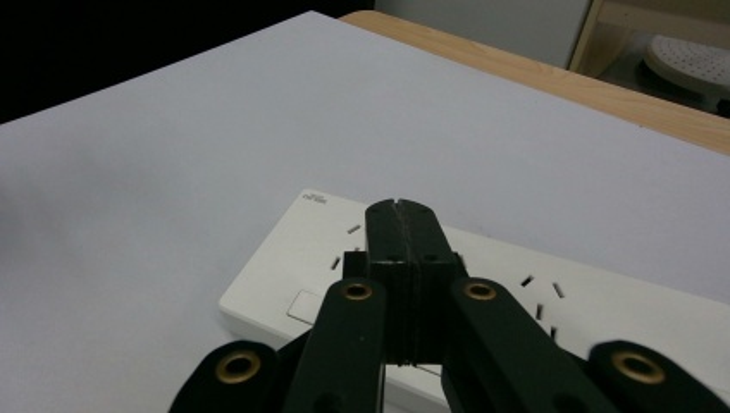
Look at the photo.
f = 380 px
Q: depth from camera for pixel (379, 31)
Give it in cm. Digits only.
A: 48.5
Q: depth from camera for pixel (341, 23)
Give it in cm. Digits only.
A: 46.3
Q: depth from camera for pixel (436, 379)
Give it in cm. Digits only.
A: 14.4
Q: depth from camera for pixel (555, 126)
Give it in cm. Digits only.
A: 29.6
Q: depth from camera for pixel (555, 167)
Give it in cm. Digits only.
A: 26.2
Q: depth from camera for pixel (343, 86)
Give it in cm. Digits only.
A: 35.5
